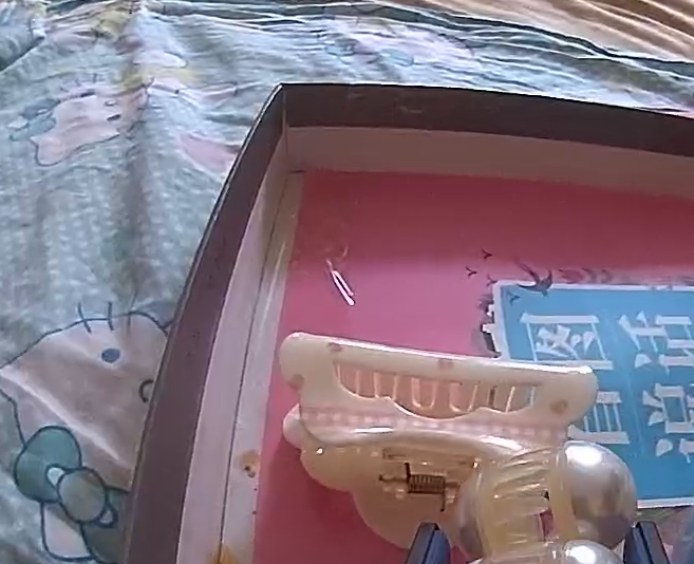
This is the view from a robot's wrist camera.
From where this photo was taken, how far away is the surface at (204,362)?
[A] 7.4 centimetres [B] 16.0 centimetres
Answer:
[B] 16.0 centimetres
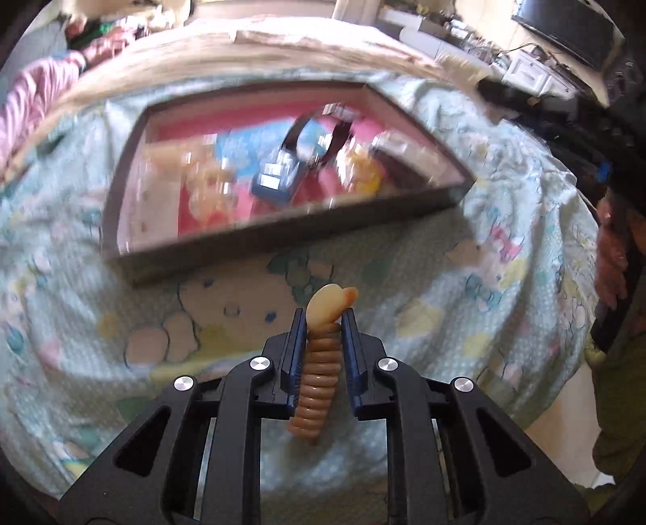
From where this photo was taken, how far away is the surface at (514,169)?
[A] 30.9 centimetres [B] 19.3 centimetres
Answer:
[A] 30.9 centimetres
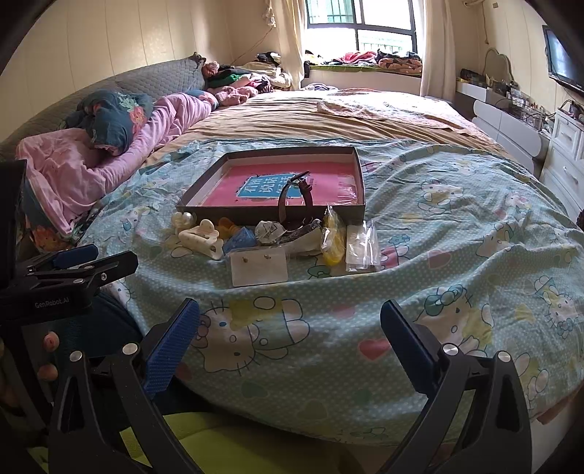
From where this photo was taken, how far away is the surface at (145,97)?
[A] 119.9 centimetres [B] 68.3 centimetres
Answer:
[B] 68.3 centimetres
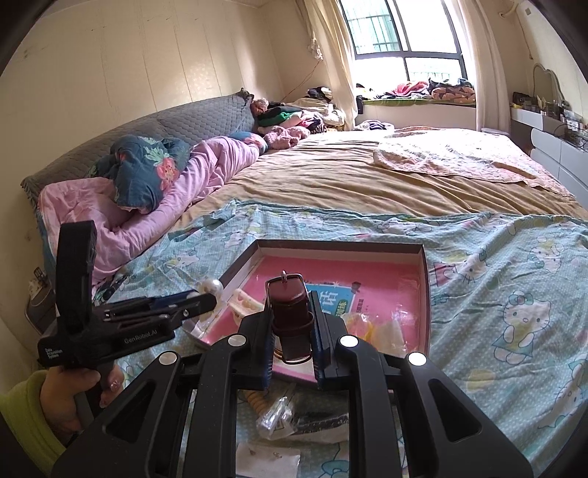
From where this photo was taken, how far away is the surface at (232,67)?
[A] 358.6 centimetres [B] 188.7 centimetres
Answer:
[B] 188.7 centimetres
